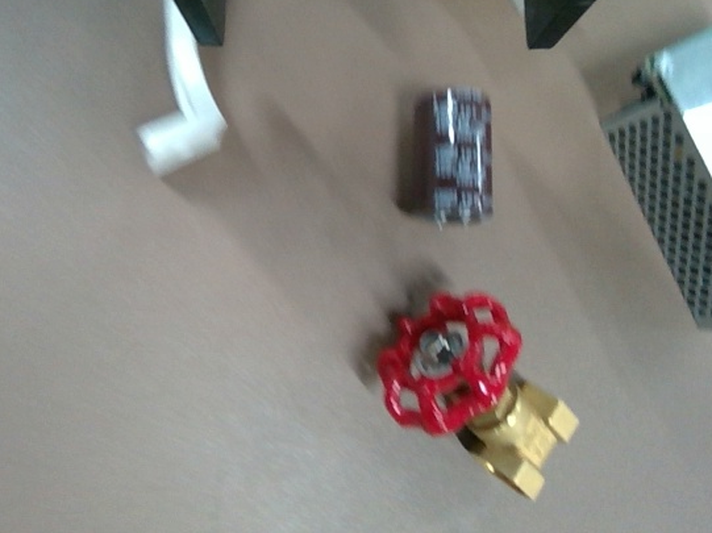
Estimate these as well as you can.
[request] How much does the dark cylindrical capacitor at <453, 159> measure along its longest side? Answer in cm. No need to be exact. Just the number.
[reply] 5
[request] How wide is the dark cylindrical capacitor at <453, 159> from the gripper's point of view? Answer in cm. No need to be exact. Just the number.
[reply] 3
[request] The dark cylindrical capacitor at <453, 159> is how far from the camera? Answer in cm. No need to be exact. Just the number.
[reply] 18
